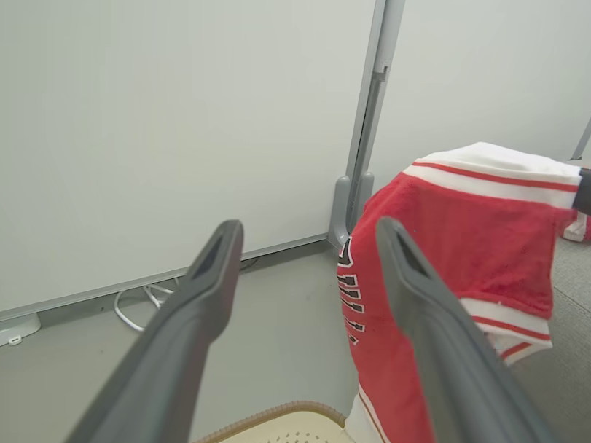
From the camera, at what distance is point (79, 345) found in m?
0.693

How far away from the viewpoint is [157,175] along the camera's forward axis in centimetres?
65.2

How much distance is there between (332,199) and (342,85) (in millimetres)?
277

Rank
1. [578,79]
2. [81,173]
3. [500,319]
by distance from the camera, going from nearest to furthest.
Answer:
[500,319] → [81,173] → [578,79]

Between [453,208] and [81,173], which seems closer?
[453,208]

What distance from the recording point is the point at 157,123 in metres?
0.607

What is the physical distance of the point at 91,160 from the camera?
0.588 meters

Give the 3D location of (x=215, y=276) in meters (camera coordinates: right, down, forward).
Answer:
(-0.018, 0.012, 0.083)

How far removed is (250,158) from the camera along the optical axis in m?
0.721

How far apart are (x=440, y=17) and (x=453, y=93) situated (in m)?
0.201

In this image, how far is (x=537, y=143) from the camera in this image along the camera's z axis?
3.772 ft

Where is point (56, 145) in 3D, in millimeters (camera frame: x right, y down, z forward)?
(-362, -116, 554)

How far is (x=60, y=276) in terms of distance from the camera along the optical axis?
66.1 centimetres

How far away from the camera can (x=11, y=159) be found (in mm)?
537

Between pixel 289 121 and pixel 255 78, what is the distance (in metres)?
0.114

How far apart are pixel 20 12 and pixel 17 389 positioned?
575 mm

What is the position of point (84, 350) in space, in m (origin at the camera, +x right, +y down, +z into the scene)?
(-0.386, 0.236, 0.682)

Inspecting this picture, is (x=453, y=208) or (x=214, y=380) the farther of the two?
(x=214, y=380)

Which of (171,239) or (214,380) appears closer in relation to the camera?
(214,380)

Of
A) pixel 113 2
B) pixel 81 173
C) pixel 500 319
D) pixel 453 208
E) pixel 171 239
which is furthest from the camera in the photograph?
pixel 171 239

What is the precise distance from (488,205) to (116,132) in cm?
57.6

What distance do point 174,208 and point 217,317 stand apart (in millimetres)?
652

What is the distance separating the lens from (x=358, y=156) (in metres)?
0.864
